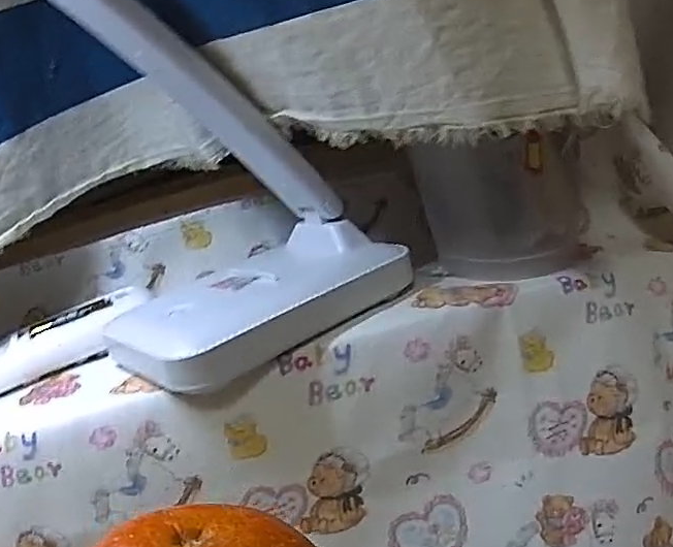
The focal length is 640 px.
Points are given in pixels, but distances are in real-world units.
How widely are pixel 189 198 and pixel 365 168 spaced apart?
4.10 inches

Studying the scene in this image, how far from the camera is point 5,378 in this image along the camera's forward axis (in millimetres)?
268

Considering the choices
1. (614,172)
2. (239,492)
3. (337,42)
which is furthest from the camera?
(614,172)

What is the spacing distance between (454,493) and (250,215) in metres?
0.185

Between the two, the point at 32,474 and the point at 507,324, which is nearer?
the point at 32,474

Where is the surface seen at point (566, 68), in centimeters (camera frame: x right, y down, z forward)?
(8.1, -7.4, 20.4)

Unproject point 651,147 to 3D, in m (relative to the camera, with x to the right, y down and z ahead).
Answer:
(0.160, -0.070, 0.290)

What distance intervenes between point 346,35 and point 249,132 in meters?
0.068

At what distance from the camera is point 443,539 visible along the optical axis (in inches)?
10.34

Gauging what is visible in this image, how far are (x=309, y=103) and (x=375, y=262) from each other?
2.96 inches

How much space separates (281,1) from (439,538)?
8.99 inches

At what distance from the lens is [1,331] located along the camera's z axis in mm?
320

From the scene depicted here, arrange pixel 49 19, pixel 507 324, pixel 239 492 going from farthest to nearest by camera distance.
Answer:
pixel 49 19, pixel 507 324, pixel 239 492

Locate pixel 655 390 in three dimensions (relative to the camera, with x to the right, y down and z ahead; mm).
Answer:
(153, 46, 271)

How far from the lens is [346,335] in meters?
0.257

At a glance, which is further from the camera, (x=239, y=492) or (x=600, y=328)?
(x=600, y=328)

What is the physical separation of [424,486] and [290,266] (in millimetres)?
113

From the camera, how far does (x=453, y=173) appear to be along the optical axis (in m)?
0.289

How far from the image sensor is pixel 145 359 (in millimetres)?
235

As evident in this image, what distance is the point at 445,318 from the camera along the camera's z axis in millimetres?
263

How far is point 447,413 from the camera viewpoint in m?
0.264

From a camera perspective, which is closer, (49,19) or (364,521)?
(364,521)

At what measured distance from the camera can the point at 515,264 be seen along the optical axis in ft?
0.929
